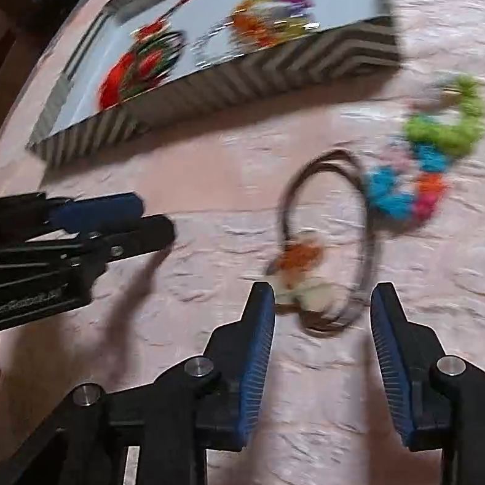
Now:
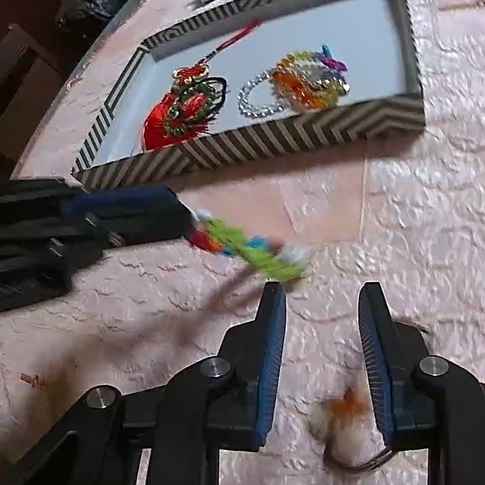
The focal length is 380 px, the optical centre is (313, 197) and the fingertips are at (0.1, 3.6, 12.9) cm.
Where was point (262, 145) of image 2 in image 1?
[212, 94]
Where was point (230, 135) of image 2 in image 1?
[177, 86]
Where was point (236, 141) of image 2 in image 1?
[185, 92]
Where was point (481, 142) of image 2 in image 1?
[474, 78]
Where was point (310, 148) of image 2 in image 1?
[265, 94]
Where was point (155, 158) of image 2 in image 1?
[102, 121]
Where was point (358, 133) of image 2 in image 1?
[322, 72]
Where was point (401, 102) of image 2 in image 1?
[372, 31]
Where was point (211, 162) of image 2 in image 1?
[160, 121]
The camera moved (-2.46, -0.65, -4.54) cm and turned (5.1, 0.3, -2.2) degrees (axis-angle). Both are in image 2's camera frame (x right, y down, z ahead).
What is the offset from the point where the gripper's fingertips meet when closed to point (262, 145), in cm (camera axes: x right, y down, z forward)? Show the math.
In image 1: (212, 94)
Lens distortion: too large to triangulate
Depth by eye ≈ 27.0 cm
Right of the camera = (x − centre x) × depth ÷ focal length = (262 − 313) × 27.0 ÷ 380 = -3.6 cm
Down from the camera = (y − centre y) × depth ÷ focal length = (145 − 197) × 27.0 ÷ 380 = -3.7 cm
Offset = (right, down, depth) − fingertips = (-3.6, -3.7, 27.0) − (0.1, 3.6, 12.9) = (-3.7, -7.3, 14.1) cm
Would closing now pinch that exact spot? no
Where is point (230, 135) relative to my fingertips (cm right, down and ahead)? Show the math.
In image 1: (177, 86)
Lens distortion: too large to triangulate
Depth by eye ≈ 26.1 cm
Right of the camera ≈ -5.9 cm
Down from the camera ≈ -4.4 cm
Offset = (right, down, depth) − fingertips = (-5.9, -4.4, 26.1) − (0.1, 3.6, 12.9) = (-6.0, -8.0, 13.2) cm
Would closing now pinch that exact spot? no
